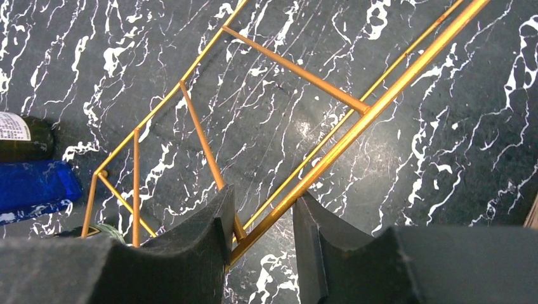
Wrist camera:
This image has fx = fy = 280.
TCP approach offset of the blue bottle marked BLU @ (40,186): 11.0 cm
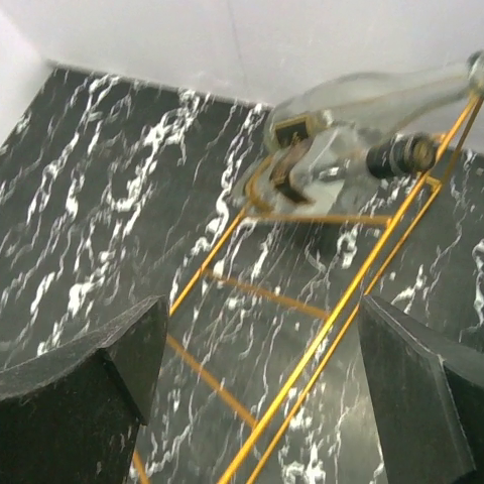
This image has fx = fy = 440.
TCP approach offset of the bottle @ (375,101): 28.2 cm
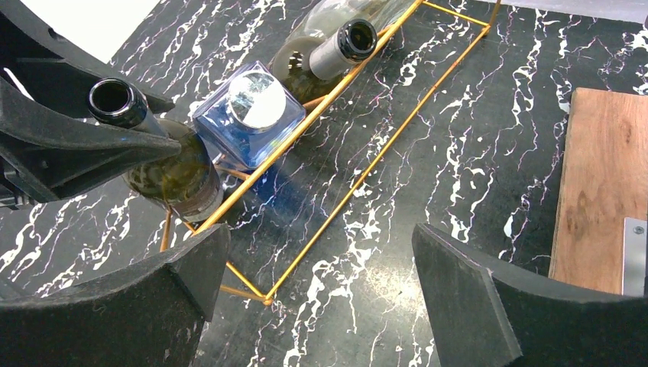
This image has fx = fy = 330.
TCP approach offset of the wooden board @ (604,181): 15.8 cm
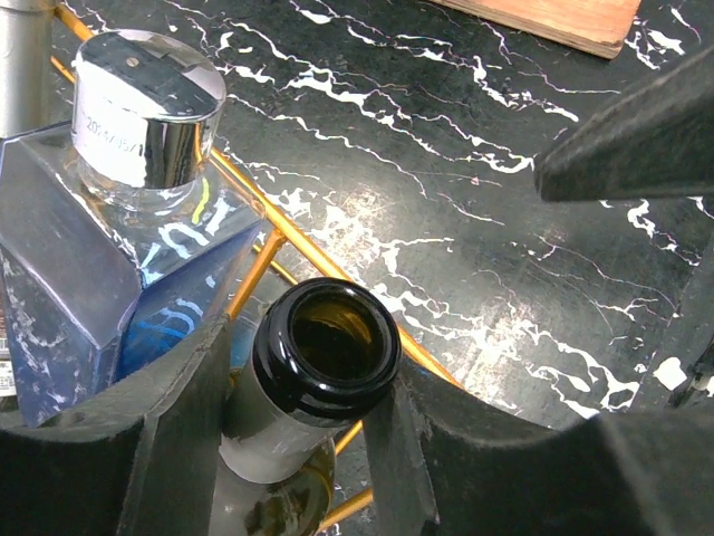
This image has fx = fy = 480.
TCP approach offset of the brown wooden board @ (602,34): 28.6 cm
